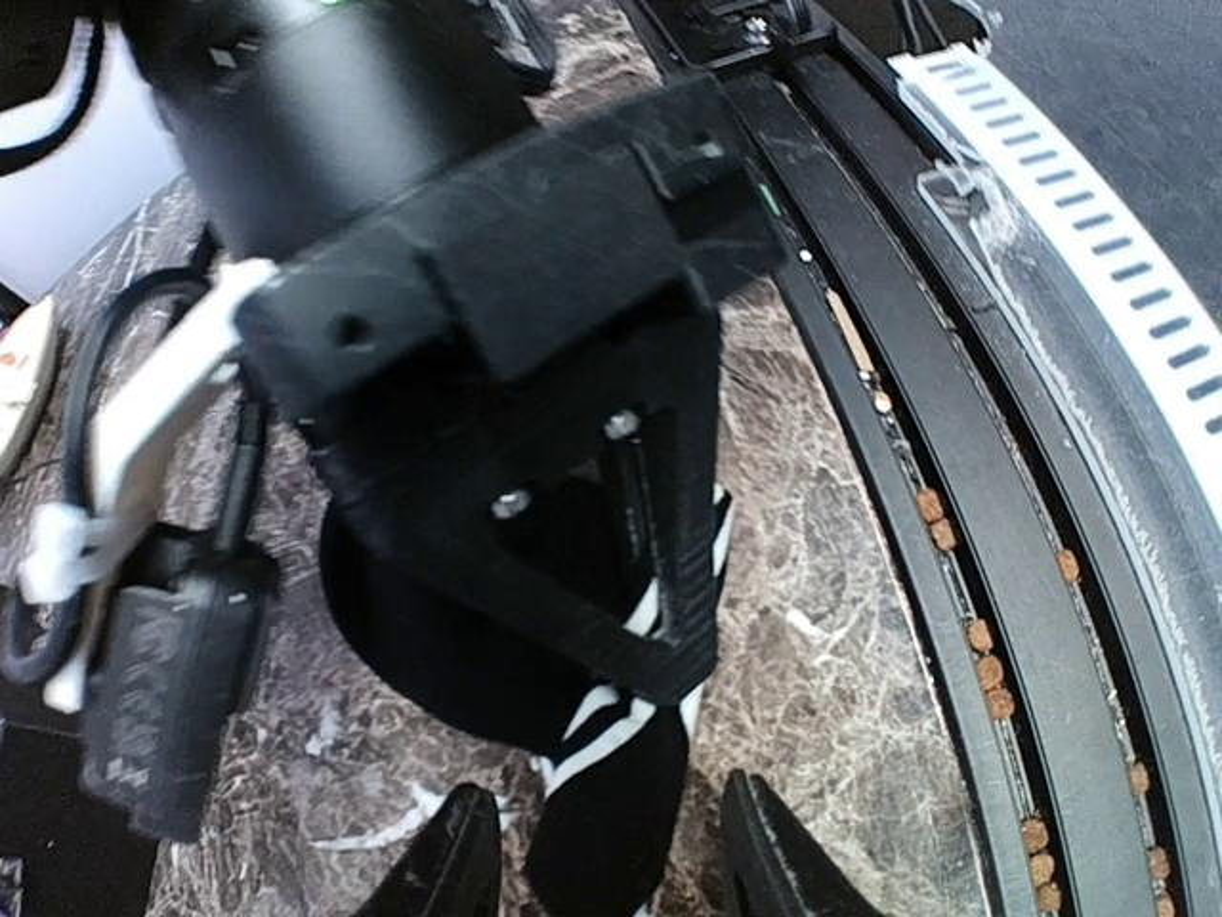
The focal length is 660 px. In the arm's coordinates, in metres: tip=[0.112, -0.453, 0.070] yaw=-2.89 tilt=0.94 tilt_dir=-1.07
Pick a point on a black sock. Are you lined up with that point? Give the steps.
Black sock: at (611, 841)
Spot straight below the gripper: (670, 794)
Error right in the image ≈ -0.013 m
Error up in the image ≈ -0.010 m
Image right, in the arm's axes = (cos(yaw), sin(yaw)) = (cos(-2.89), sin(-2.89)) = (-0.969, -0.249)
Image up, in the arm's axes = (-sin(yaw), cos(yaw)) = (0.249, -0.969)
Move = error right × image right + error up × image up = -0.013 × (-0.969, -0.249) + (-0.010) × (0.249, -0.969) = (0.010, 0.013) m
New position = tip + move = (0.112, -0.453) + (0.010, 0.013) = (0.122, -0.440) m
Length of the move = √(0.010² + 0.013²) = 0.016 m
Lined up (within 0.02 m)? 0.016 < 0.02, so yes
